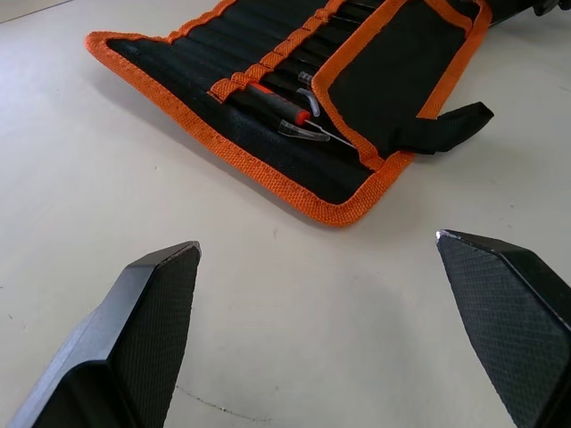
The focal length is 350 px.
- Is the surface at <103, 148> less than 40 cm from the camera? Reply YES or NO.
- YES
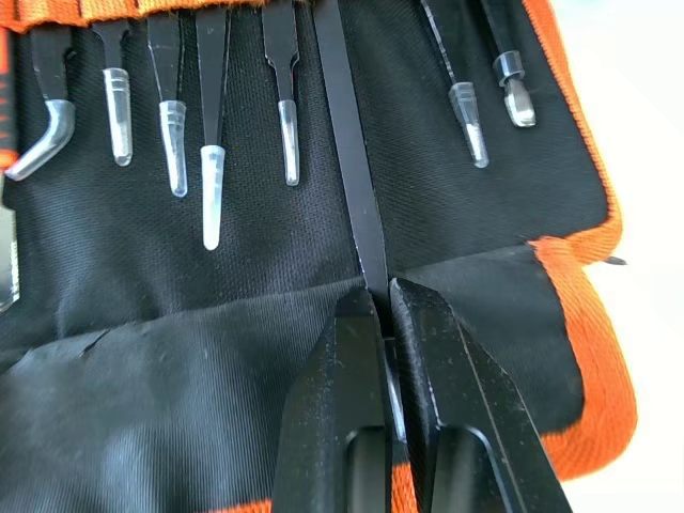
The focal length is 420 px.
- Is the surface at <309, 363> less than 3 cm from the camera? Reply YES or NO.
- NO
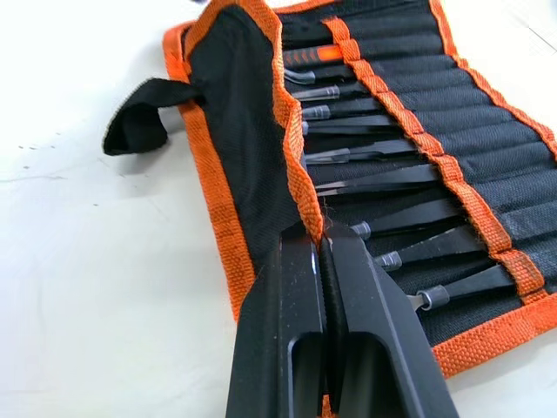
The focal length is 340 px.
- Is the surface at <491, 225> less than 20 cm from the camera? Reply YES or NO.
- YES
